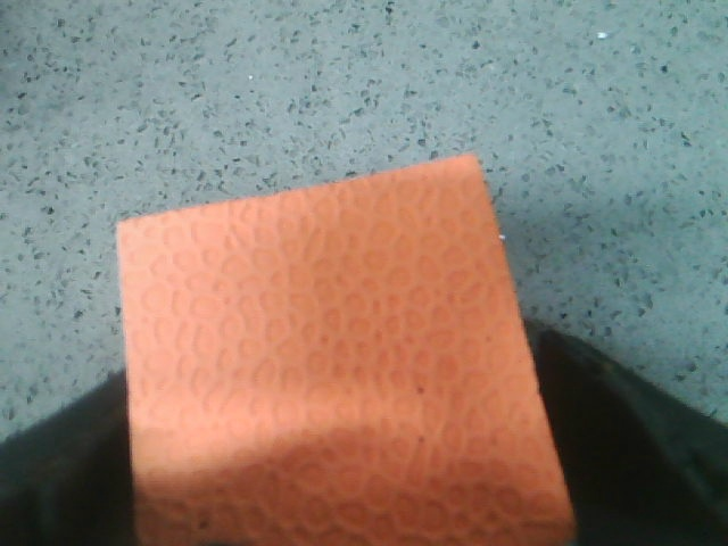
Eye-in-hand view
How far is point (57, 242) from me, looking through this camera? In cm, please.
15.2 cm
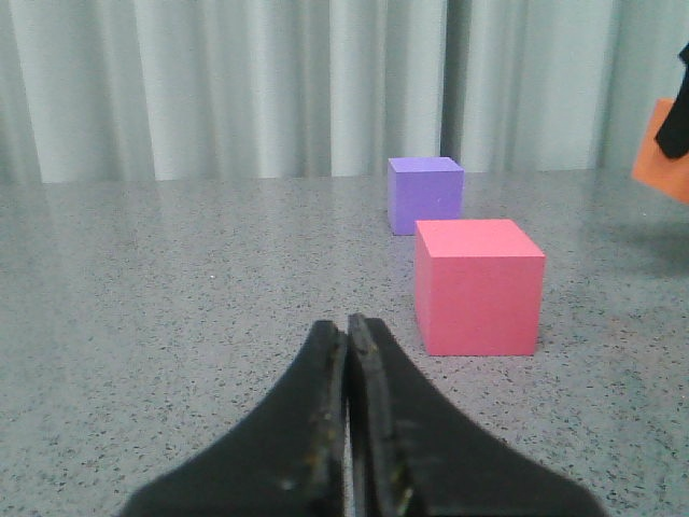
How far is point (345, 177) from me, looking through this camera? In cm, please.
69.5 cm
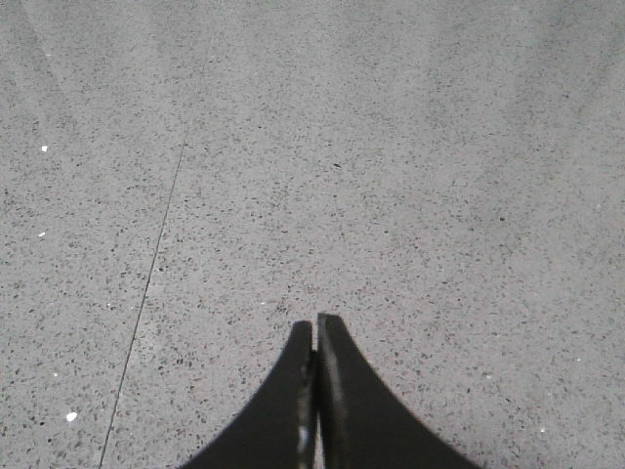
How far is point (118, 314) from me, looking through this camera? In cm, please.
29.0 cm
